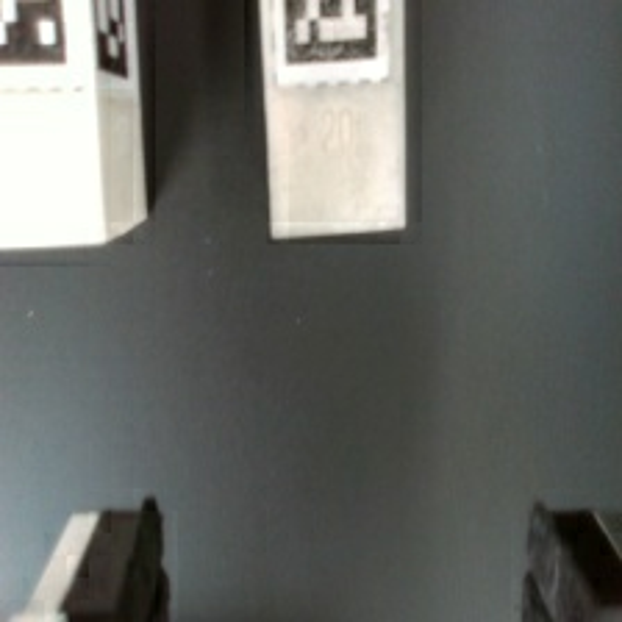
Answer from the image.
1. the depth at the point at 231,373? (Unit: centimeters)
13.2 centimeters.
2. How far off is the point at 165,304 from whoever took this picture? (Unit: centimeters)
12.9 centimeters.
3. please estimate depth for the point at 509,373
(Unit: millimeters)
138 millimeters.
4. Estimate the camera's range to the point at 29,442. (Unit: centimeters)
13.0 centimeters.
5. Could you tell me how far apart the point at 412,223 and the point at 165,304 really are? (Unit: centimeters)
7.4 centimeters.
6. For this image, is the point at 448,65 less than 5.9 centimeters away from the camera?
No.
